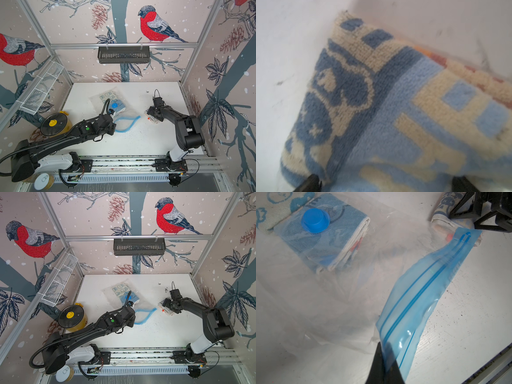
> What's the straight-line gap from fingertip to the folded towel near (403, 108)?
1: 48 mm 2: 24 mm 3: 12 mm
1
